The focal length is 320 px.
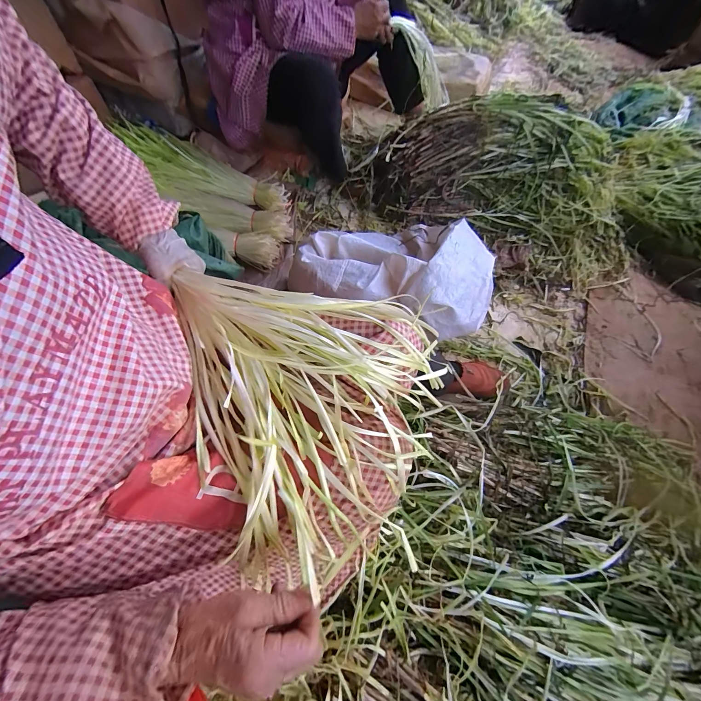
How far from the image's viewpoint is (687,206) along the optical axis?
1.027 metres

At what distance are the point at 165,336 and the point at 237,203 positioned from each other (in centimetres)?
70.8

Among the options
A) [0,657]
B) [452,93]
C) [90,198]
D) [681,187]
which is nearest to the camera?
[0,657]

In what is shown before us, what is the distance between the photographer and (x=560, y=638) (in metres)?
0.465

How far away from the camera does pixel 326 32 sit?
779 mm

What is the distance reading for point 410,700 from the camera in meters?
0.426

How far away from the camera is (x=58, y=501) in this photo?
0.864ft

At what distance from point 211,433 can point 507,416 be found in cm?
57.0

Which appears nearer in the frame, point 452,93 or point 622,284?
point 622,284

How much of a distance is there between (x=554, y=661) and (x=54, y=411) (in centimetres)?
67.8

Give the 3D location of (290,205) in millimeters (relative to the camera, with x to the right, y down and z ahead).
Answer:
(-191, -462, 1016)

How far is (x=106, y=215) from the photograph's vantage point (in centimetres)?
38.1

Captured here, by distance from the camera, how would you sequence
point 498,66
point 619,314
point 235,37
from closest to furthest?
point 235,37 → point 619,314 → point 498,66

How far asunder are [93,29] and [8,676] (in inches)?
50.07

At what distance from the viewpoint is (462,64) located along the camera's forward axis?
4.223ft

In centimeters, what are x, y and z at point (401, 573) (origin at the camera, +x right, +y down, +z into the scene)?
(8.0, 34.8, 49.7)

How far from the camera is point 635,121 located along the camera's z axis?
1.281 metres

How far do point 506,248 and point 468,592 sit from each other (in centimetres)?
89.1

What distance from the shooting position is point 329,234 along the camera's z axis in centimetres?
76.1

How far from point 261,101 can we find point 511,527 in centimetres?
114.6

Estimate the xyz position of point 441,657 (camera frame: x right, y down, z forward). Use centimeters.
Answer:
(13.3, 45.2, 46.9)

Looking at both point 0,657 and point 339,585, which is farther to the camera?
point 339,585

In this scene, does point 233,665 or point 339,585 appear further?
point 339,585
